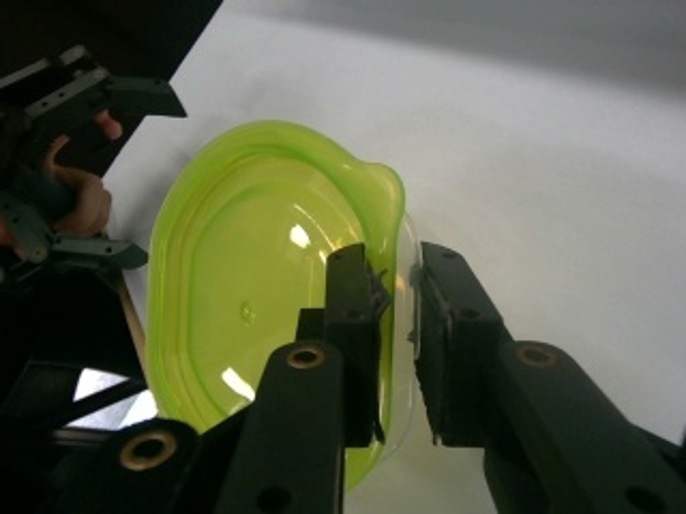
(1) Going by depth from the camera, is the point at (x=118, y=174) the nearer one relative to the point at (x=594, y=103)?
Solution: Nope
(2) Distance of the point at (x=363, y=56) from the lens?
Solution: 25.2 centimetres
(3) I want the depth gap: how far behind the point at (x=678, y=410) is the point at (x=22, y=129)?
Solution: 13.8 centimetres
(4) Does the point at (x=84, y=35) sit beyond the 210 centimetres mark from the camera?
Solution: Nope
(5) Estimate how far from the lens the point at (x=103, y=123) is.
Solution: 26.9 centimetres
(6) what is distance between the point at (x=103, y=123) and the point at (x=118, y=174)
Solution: 17.2 centimetres
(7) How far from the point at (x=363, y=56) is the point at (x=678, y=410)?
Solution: 21.4 centimetres
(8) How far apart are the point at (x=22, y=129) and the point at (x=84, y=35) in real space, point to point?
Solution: 97.0 centimetres
